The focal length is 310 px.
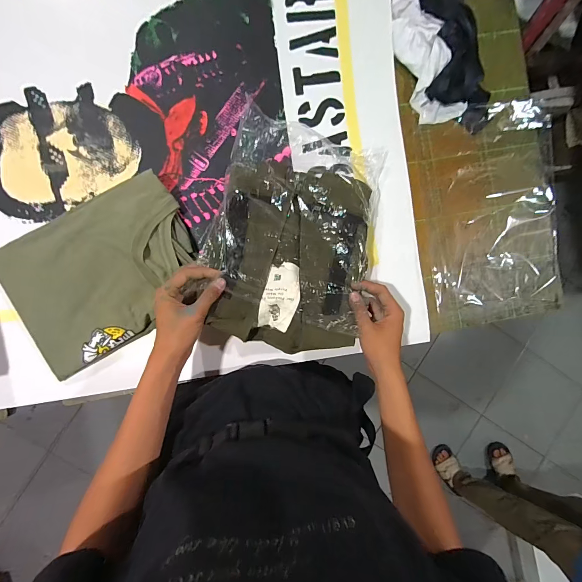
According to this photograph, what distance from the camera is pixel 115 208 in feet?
1.615

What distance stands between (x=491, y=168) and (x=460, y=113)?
4.30 inches

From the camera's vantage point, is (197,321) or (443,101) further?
(443,101)

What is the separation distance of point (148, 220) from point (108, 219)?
0.191ft

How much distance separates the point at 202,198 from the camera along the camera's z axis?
533mm

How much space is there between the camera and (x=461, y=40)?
534 millimetres

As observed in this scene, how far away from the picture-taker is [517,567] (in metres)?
1.293

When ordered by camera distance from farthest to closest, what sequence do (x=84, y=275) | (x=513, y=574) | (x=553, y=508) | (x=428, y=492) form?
1. (x=513, y=574)
2. (x=553, y=508)
3. (x=84, y=275)
4. (x=428, y=492)

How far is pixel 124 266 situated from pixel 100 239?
53mm

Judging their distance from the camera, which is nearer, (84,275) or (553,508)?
(84,275)

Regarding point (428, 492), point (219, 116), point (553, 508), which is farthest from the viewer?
point (553, 508)

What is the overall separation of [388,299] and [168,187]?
393 millimetres

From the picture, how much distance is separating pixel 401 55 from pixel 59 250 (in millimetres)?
638

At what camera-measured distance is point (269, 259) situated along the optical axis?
0.470 metres

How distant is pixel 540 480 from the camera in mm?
1338

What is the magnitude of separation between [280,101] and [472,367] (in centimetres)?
159.3

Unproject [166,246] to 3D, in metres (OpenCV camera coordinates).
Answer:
(-0.195, -0.067, 0.502)

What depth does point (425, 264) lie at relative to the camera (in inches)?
21.33

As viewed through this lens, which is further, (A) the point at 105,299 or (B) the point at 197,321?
(A) the point at 105,299

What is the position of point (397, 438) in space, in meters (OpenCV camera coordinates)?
(0.143, 0.200, 0.407)

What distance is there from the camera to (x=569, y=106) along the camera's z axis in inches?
45.91

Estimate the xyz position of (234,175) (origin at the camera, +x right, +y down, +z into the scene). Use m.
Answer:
(-0.087, -0.177, 0.503)

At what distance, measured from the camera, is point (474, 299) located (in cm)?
52.4
